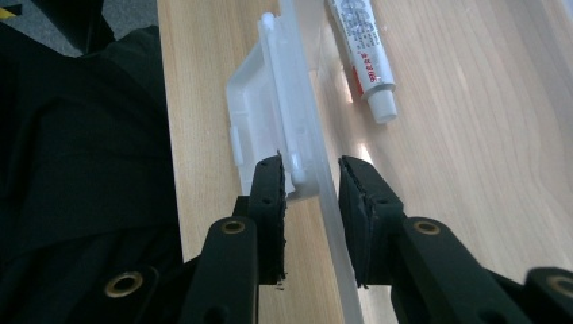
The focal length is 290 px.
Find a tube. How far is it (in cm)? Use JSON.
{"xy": [380, 87], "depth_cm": 17.4}
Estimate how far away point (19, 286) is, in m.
0.174
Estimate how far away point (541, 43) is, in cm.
19.6
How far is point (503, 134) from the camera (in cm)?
18.4
